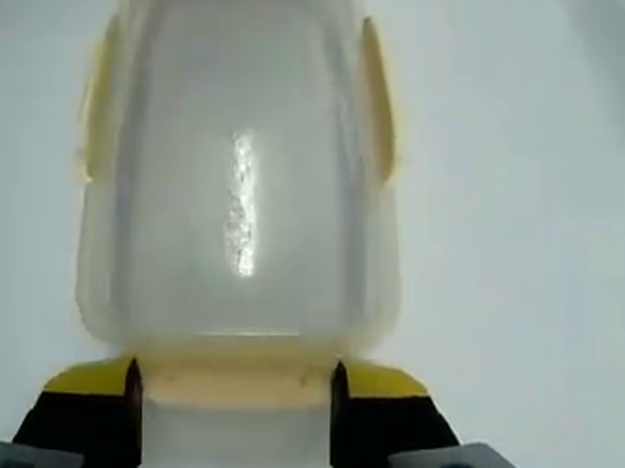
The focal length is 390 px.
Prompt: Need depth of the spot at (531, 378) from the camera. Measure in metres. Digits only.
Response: 0.176

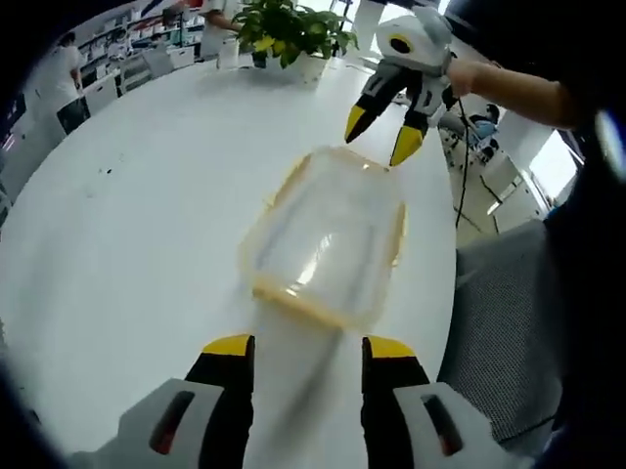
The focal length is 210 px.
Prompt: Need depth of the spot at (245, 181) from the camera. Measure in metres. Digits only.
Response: 0.260

